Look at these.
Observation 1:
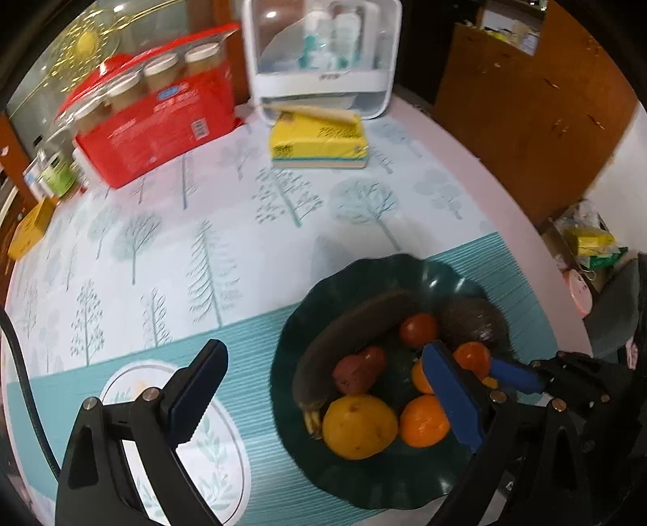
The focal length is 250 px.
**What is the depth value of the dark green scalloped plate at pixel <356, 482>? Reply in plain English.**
About 0.150 m.

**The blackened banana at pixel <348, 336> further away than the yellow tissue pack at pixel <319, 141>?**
No.

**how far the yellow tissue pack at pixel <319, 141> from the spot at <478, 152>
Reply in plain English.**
The distance is about 1.771 m.

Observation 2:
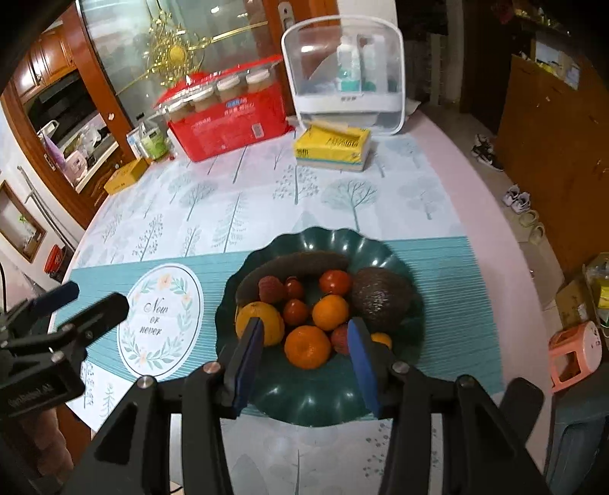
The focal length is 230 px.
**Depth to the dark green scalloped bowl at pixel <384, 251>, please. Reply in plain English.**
I'd say 0.273 m.

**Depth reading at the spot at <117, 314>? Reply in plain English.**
It's 0.101 m away.

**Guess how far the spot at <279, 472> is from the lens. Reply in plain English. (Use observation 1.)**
Looks like 0.165 m.

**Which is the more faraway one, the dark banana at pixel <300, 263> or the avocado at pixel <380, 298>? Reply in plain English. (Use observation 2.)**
The dark banana sits farther back.

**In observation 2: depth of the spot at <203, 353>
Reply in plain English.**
Roughly 0.266 m.

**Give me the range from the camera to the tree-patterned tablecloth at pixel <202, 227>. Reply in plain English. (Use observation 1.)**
I'd say 0.283 m.

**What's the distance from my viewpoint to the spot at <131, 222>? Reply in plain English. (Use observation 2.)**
That's 0.466 m.

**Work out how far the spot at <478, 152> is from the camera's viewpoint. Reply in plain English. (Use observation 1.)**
The spot at <478, 152> sits about 1.413 m away.

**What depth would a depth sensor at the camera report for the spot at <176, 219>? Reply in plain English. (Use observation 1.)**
Roughly 0.290 m from the viewpoint.

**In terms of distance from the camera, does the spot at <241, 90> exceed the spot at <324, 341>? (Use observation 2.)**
Yes.

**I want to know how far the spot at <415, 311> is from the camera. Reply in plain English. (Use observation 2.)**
About 0.226 m from the camera.

